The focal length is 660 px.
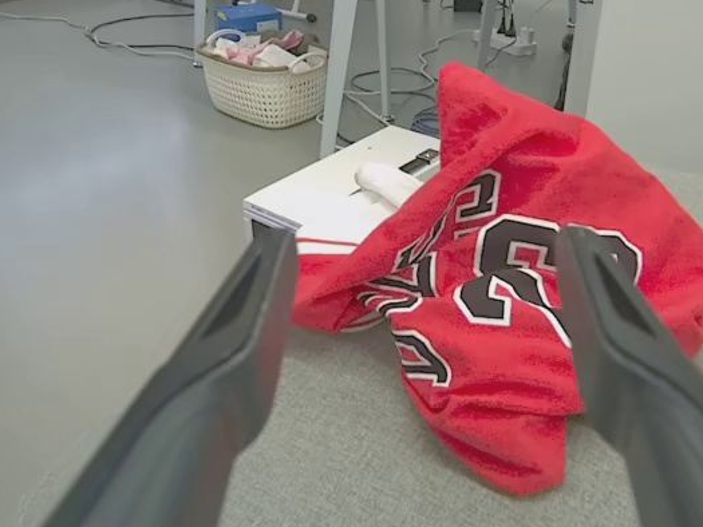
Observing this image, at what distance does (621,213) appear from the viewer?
30.9 centimetres

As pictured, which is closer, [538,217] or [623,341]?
[623,341]

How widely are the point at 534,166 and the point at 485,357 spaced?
0.091 meters

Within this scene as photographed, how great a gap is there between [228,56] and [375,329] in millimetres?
1244

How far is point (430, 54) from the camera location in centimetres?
196.4

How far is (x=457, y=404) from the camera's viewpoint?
0.262 metres

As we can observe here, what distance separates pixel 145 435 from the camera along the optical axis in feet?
0.243

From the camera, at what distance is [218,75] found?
1.494m

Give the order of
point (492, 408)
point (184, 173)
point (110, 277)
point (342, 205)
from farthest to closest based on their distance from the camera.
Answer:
1. point (184, 173)
2. point (110, 277)
3. point (342, 205)
4. point (492, 408)

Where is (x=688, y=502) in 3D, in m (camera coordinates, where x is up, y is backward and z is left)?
(-0.023, -0.062, -0.033)

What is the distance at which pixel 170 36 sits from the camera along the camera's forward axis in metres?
2.231

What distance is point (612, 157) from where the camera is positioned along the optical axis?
1.016ft

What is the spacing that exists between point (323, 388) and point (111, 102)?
1.611m

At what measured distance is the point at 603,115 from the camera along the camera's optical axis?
775 mm

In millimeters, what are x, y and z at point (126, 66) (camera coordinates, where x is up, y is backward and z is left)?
(601, -1978, 677)

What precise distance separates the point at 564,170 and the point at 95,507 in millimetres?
262

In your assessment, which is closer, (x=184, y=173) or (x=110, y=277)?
(x=110, y=277)

